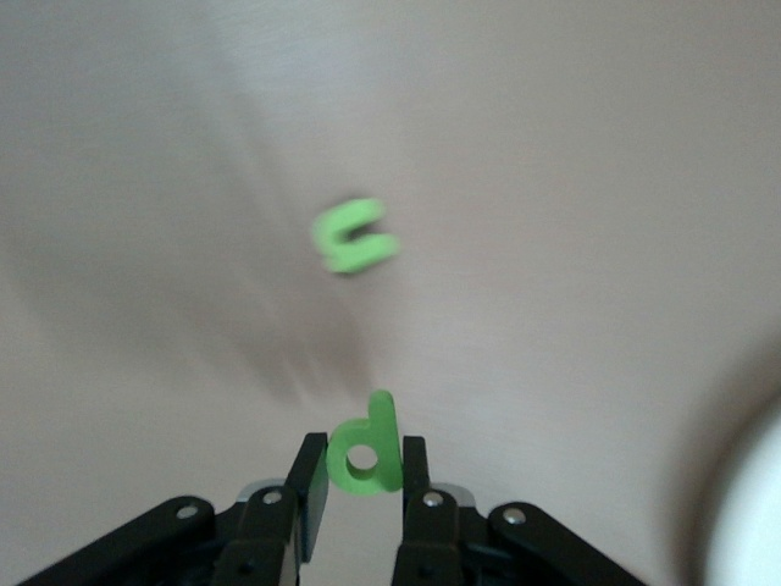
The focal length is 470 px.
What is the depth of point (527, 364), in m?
0.195
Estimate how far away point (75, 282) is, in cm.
17.3
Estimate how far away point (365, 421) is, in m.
0.152
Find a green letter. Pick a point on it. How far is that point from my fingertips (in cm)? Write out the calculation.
Where the fingertips would meet: at (364, 477), depth: about 16.4 cm
Green letter: at (375, 432), depth: about 14.9 cm
Ahead = object depth - fingertip depth = 14.9 - 16.4 = -1.5 cm
Right of the fingertips: about 0.4 cm
Down from the fingertips: about -2.0 cm
Distance = sqrt(ahead^2 + right^2 + down^2) = sqrt((-1.5)^2 + 0.4^2 + (-2.0)^2) = 2.5 cm
